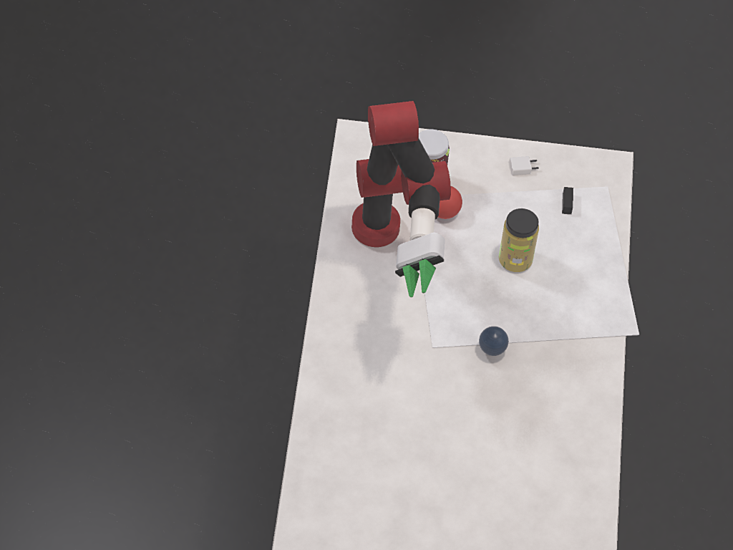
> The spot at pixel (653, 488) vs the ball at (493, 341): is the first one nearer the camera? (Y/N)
N
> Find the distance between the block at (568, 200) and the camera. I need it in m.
3.98 meters
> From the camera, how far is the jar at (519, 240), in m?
3.81 meters
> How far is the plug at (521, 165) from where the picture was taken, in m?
4.04 meters
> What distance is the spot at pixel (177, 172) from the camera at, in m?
4.83 meters
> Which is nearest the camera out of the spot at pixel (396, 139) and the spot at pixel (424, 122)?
the spot at pixel (396, 139)
